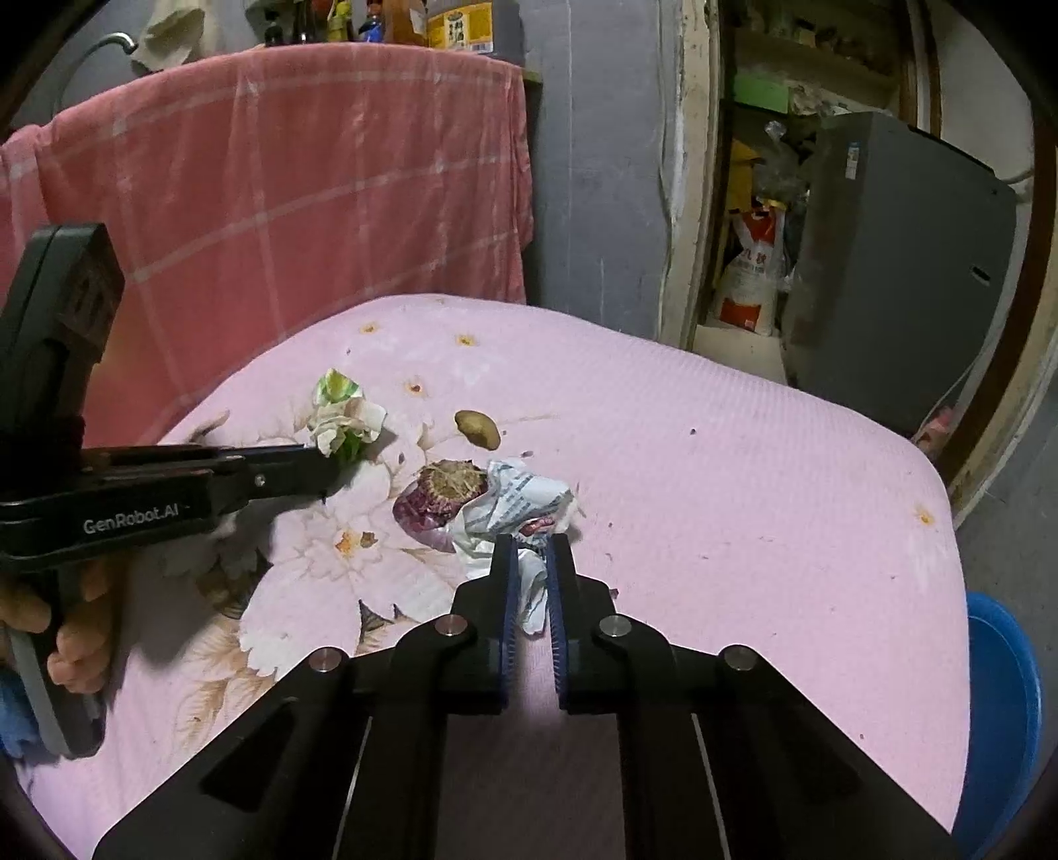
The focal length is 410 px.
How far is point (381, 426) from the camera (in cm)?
16.9
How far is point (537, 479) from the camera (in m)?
0.136
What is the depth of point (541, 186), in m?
0.549
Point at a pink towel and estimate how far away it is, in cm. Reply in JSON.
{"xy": [298, 179], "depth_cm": 22.9}
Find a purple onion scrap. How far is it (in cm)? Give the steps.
Location: (440, 497)
Edge pixels: (416, 540), (459, 460)
Size in pixels = √((459 − 416)² + (540 − 460)²) = 91 px
Actual size ≈ 3.4 cm
Depth = focal length × actual size ÷ size in pixels = 410 × 3.4 ÷ 91 = 15.3 cm
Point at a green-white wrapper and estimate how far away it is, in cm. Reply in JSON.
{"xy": [344, 417], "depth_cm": 15.8}
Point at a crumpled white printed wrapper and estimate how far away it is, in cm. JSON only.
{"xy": [523, 503], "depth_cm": 13.1}
